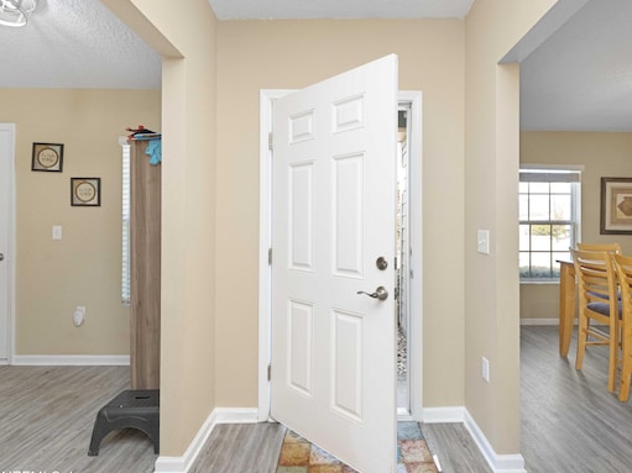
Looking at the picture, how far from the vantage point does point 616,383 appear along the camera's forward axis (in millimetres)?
2745

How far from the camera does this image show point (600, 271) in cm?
290

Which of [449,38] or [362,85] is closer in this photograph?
[362,85]

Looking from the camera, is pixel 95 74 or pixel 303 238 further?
pixel 95 74

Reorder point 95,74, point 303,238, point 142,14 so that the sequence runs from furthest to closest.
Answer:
1. point 95,74
2. point 303,238
3. point 142,14

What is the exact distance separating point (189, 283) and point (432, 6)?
7.00 ft

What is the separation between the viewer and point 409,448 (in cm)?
201

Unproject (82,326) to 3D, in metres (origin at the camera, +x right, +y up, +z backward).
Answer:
(-2.10, -0.82, -3.56)

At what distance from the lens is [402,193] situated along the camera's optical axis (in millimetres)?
4181

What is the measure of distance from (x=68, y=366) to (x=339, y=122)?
3.31 metres

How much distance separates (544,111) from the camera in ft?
12.4

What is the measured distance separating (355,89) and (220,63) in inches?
41.4

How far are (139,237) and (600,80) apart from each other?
12.4 ft

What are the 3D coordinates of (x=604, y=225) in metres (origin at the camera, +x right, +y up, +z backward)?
(3.67, 0.14, -4.44)

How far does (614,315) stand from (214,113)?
3282 mm

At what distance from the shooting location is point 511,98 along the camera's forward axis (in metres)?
1.82

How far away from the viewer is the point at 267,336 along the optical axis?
7.84ft

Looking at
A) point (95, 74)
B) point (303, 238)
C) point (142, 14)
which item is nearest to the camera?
point (142, 14)

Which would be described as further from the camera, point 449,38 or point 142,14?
point 449,38

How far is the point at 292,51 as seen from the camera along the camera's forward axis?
2414 mm

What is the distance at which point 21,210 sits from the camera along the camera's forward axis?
3607 millimetres

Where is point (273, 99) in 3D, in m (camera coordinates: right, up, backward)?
(-0.26, 0.87, -2.40)

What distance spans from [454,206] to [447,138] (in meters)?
0.44
